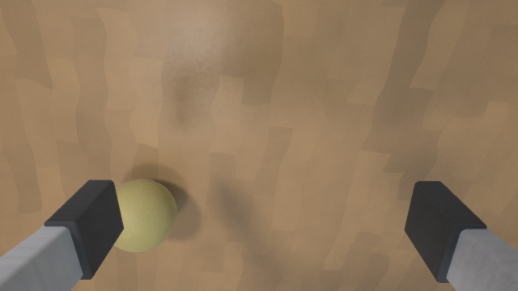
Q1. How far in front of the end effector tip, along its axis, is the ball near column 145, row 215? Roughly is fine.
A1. 0.04 meters.

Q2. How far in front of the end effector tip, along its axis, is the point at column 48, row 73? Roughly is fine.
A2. 0.07 meters.

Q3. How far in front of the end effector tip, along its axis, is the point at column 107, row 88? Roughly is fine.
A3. 0.08 meters.

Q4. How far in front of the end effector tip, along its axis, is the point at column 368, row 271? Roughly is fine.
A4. 0.08 meters.

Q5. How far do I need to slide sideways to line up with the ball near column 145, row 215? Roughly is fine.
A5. Left 0.06 meters.

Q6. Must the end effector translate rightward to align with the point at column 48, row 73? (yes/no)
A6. No.

